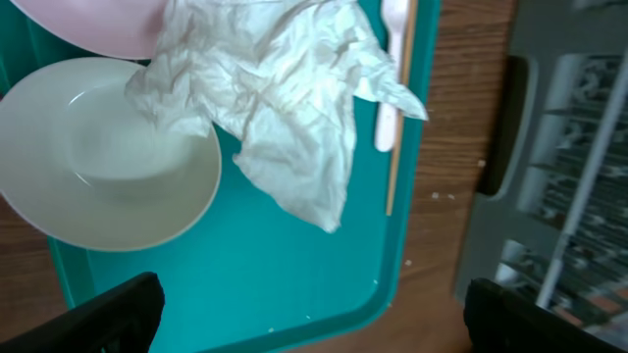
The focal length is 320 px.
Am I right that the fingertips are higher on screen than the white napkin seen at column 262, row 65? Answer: No
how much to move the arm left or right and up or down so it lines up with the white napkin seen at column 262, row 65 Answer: Left: 27 millimeters, up: 52 millimeters
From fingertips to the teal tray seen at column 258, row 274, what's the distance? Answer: 227 millimeters
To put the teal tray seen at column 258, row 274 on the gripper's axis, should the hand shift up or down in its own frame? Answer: Down
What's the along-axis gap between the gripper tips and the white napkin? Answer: 103 millimeters
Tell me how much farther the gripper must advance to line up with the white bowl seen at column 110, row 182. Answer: 134 millimeters
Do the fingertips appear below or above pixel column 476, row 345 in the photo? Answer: Above
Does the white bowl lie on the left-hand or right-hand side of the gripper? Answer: Left
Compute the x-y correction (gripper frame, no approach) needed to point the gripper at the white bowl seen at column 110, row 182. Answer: Left: 148 millimeters, down: 33 millimeters
